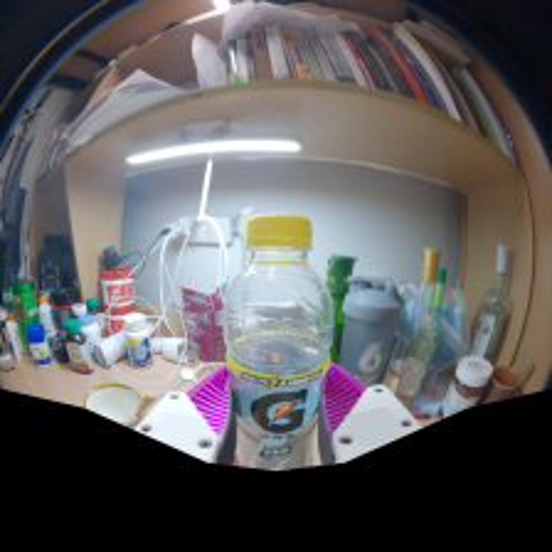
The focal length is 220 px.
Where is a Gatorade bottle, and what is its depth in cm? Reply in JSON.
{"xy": [279, 314], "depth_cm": 8.7}
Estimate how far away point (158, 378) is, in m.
0.338
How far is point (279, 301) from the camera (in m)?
0.088
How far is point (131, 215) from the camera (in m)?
0.524
